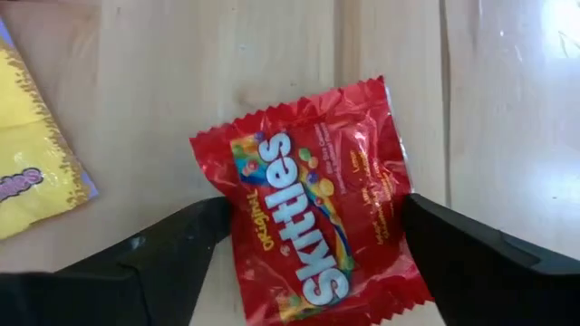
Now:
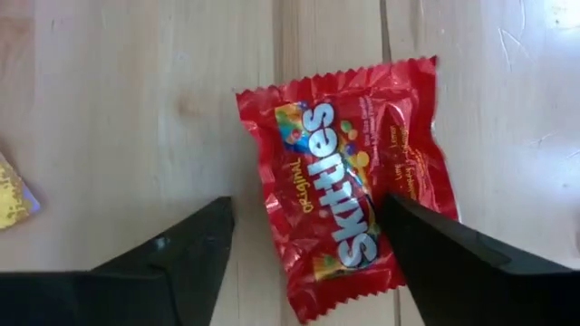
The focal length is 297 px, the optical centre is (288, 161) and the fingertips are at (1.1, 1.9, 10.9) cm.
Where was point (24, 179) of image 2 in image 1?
[83, 165]
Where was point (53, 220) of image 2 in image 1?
[109, 207]
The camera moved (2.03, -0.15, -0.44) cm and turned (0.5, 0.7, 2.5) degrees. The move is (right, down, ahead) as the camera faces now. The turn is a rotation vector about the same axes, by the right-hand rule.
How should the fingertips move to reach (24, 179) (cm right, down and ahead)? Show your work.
Match in image 1: (83, 165)
Lens distortion: small
Without the rotation = (83, 165) rotated by (-0.5, -0.7, -2.5) degrees = (78, 177)
Shift in x = 78 - 24 = 54 px
Pixels from centre = 78 - 288 = -210 px
Depth = (focal length * move right - pixels from centre * move ahead) / shift = (297 * 2.03 - (-210) * (-0.44)) / 54 = (602.91 - 92.4) / 54 = 510.51 / 54 = 9.5 cm
Right of the camera = (x - centre x) * depth / focal length = (24 - 288) * 9.5 / 297 = -8.4 cm
Down from the camera = (y - centre y) * depth / focal length = (179 - 161) * 9.5 / 297 = 0.6 cm
From the fingertips = (right, down, depth) - fingertips = (-8.4, 0.6, 9.5) - (1.1, 1.9, 10.9) = (-9.5, -1.3, -1.4) cm
If I closed now, would that point be between the fingertips? no
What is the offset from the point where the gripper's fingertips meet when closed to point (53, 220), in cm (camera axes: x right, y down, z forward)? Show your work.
Match in image 1: (109, 207)
Lens distortion: small
Without the rotation = (109, 207) rotated by (-0.5, -0.7, -2.5) degrees = (106, 218)
Shift in x = 106 - 53 = 53 px
Pixels from centre = 106 - 288 = -182 px
Depth = (focal length * move right - pixels from centre * move ahead) / shift = (297 * 2.03 - (-182) * (-0.44)) / 53 = (602.91 - 80.08) / 53 = 522.83 / 53 = 9.9 cm
Right of the camera = (x - centre x) * depth / focal length = (53 - 288) * 9.9 / 297 = -7.8 cm
Down from the camera = (y - centre y) * depth / focal length = (220 - 161) * 9.9 / 297 = 2.0 cm
From the fingertips = (right, down, depth) - fingertips = (-7.8, 2.0, 9.9) - (1.1, 1.9, 10.9) = (-8.9, 0.1, -1.0) cm
If I closed now, would that point be between the fingertips? no
